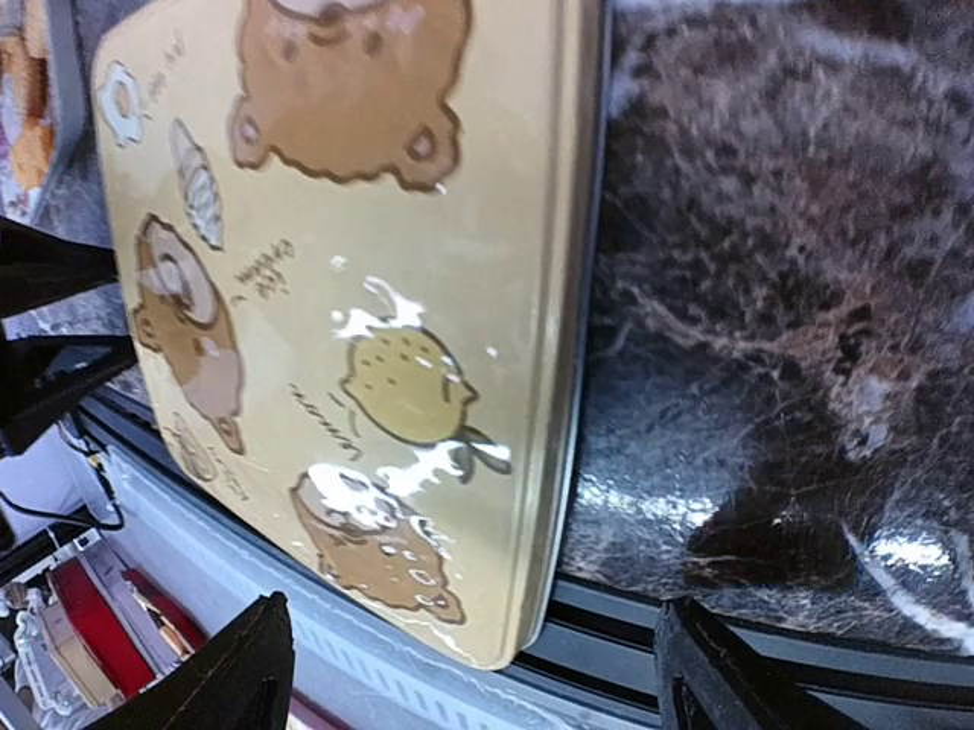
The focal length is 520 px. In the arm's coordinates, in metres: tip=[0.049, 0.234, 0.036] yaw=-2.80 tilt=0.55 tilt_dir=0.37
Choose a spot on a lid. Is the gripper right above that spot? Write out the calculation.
Lid: pixel (350, 183)
Going straight down, the gripper lands at: (522, 567)
Error right in the image ≈ -0.038 m
Error up in the image ≈ 0.078 m
Image right, in the arm's axes = (cos(yaw), sin(yaw)) = (cos(-2.80), sin(-2.80)) = (-0.942, -0.335)
Image up, in the arm's axes = (-sin(yaw), cos(yaw)) = (0.335, -0.942)
Move = error right * image right + error up * image up = -0.038 * (-0.942, -0.335) + 0.078 * (0.335, -0.942) = (0.062, -0.061) m
Goal = tip + move = (0.049, 0.234) + (0.062, -0.061) = (0.111, 0.173) m
Distance to move = sqrt(0.062^2 + (-0.061)^2) = 0.087 m
Lined up (within 0.02 m)? 0.087 >= 0.02, so no
